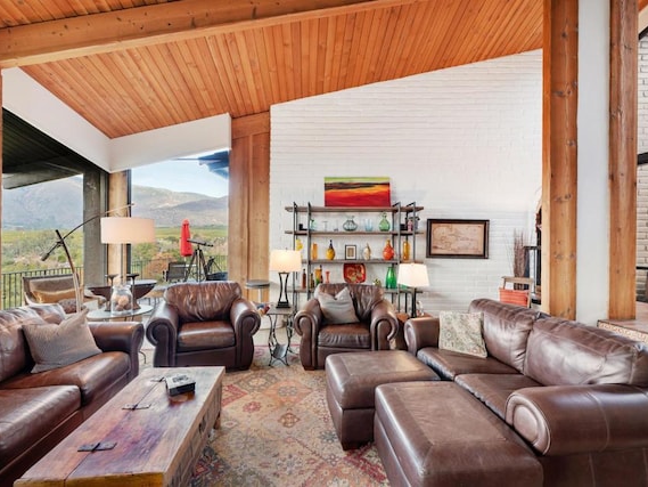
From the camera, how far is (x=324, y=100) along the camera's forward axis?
4.71 meters

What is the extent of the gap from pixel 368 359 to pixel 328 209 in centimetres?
266

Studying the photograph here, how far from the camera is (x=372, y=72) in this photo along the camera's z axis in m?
4.41

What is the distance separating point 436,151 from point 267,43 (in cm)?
277

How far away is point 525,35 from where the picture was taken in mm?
4228

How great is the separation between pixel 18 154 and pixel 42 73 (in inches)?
36.4

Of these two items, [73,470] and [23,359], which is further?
[23,359]

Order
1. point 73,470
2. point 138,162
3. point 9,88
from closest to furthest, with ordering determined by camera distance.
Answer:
point 73,470 < point 9,88 < point 138,162

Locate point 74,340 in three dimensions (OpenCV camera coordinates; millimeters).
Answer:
(-1783, 692, 2254)

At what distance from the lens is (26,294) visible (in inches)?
136

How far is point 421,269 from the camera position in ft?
11.1

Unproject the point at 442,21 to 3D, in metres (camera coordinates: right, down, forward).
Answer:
(1.34, -2.52, 3.59)

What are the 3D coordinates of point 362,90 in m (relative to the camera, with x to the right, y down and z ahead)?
(0.58, -2.29, 4.73)

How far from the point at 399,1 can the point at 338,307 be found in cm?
304

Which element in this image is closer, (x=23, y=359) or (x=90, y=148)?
(x=23, y=359)

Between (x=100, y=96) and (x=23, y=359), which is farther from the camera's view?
(x=100, y=96)

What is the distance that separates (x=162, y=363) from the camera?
284 centimetres

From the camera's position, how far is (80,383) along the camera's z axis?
196cm

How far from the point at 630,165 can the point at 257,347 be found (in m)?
3.96

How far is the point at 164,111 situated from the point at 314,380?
396 centimetres

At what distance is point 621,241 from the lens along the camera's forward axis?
2.53m

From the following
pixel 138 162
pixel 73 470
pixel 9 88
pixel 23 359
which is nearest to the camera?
pixel 73 470

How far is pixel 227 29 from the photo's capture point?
2.89 m
